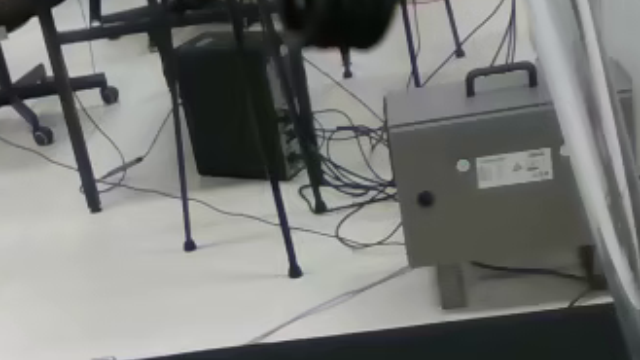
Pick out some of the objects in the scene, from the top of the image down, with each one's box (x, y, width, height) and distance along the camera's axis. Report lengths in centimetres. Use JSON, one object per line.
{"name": "black computer tower", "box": [177, 31, 126, 150], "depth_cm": 304.6}
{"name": "gray metal box", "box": [385, 64, 249, 203], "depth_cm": 223.0}

